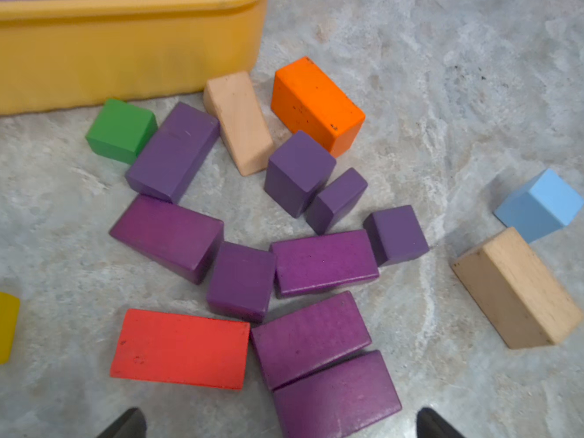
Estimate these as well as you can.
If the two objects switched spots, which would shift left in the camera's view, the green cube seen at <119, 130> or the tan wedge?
the tan wedge

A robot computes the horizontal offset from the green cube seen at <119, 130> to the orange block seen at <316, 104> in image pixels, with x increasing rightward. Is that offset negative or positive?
positive

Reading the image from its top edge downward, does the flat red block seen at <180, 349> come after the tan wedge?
yes

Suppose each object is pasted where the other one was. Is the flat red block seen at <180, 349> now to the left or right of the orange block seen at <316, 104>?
right

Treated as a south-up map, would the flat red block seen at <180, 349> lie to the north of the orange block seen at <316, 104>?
yes

